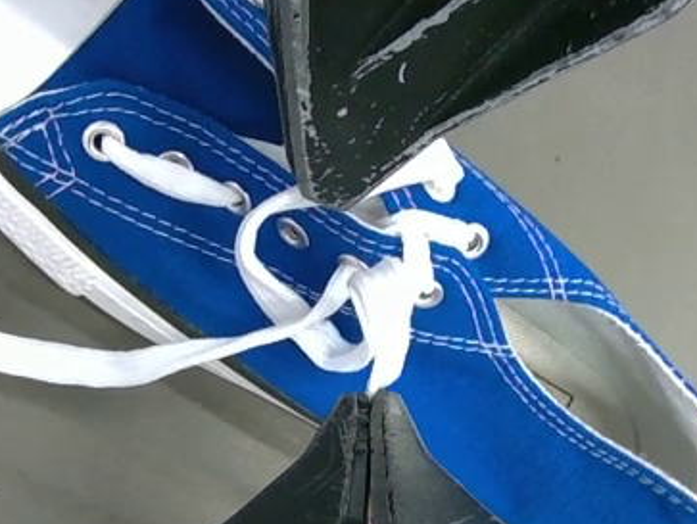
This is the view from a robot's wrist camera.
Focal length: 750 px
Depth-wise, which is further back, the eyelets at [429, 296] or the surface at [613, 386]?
the surface at [613, 386]
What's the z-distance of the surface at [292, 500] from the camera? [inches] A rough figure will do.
4 inches
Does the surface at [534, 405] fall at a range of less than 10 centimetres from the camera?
no
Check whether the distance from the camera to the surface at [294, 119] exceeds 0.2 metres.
no
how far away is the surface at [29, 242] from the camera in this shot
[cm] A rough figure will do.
18 centimetres
